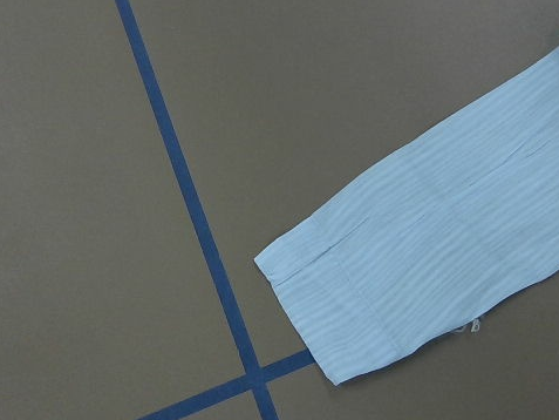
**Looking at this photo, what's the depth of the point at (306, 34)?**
0.404 m

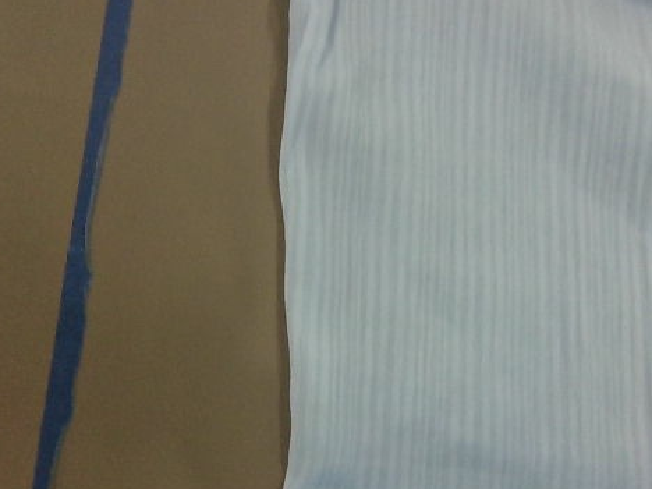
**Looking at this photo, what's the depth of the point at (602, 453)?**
0.249 m

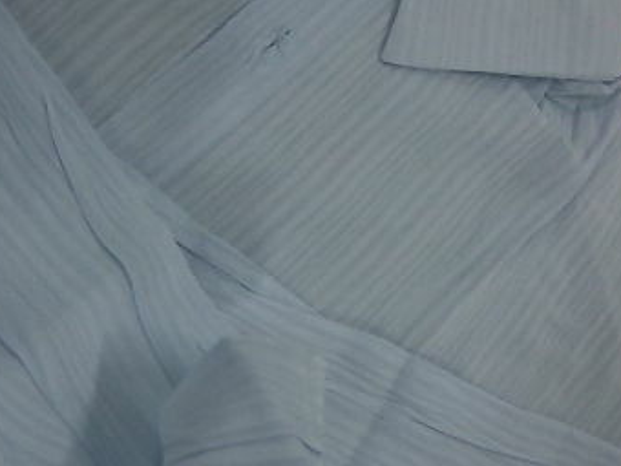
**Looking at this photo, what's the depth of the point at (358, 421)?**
0.288 m

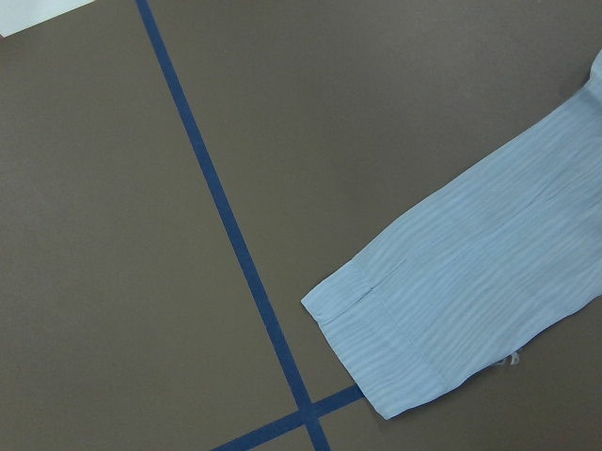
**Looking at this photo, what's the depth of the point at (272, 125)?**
0.354 m

